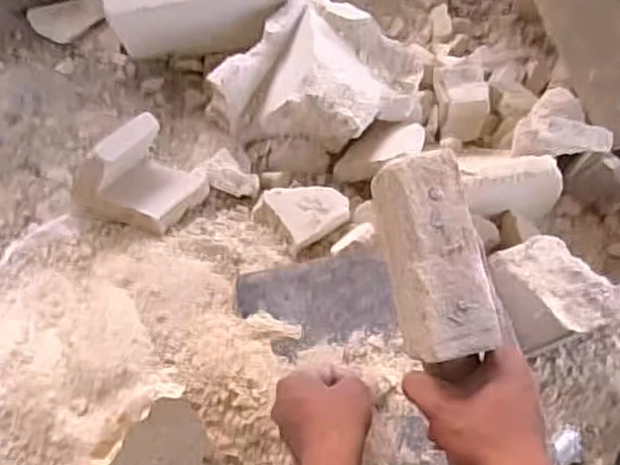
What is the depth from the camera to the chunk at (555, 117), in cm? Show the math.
Opposite edges: (511, 134), (612, 134)
Actual span across the view ≈ 10.5 cm
Span in the image = 612 − 511 = 101 px
Focal length ≈ 690 px
Depth = focal length × actual span ÷ span in the image = 690 × 10.5 ÷ 101 = 71.7 cm
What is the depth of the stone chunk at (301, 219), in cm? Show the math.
Opposite edges: (252, 215), (350, 215)
Actual span across the view ≈ 10.4 cm
Span in the image = 350 − 252 = 98 px
Depth = focal length × actual span ÷ span in the image = 690 × 10.4 ÷ 98 = 73.2 cm
